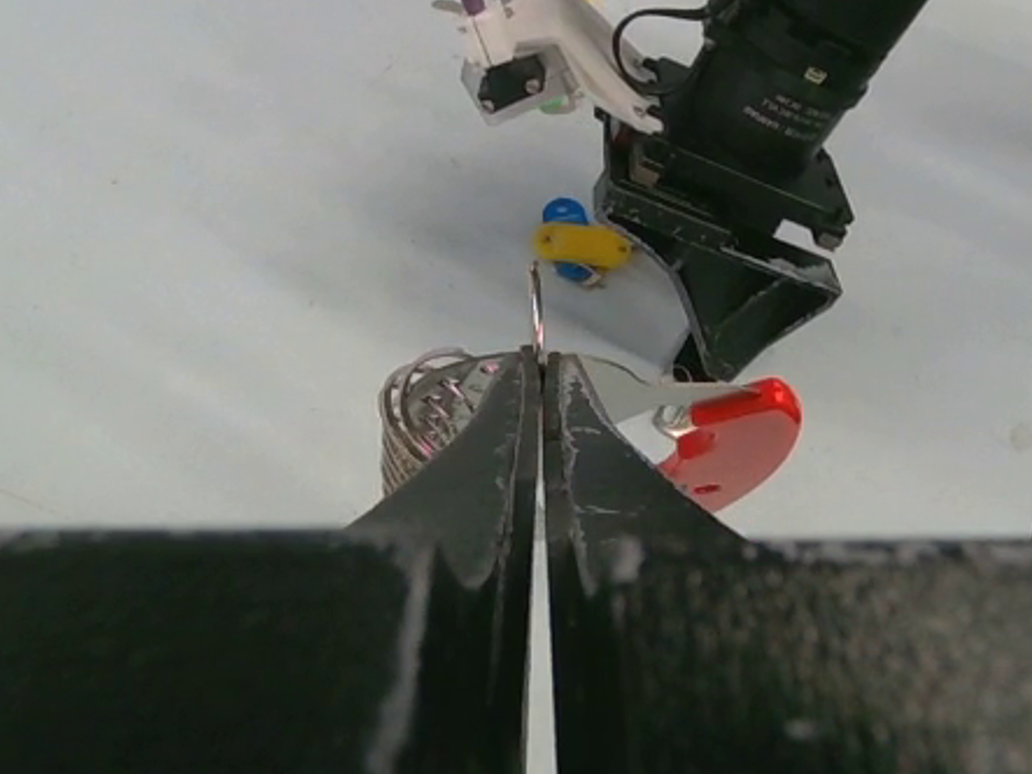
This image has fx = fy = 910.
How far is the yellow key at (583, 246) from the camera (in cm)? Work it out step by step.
True size ≈ 4.7 cm
Edge pixels: (533, 242), (629, 250)
Size in pixels = √((629 − 533)² + (250 − 242)²) = 96 px
Distance = focal length × true size ÷ size in pixels = 910 × 4.7 ÷ 96 = 44.6 cm
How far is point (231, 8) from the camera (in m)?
0.53
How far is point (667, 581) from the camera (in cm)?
3.4
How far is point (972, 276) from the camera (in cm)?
46.2
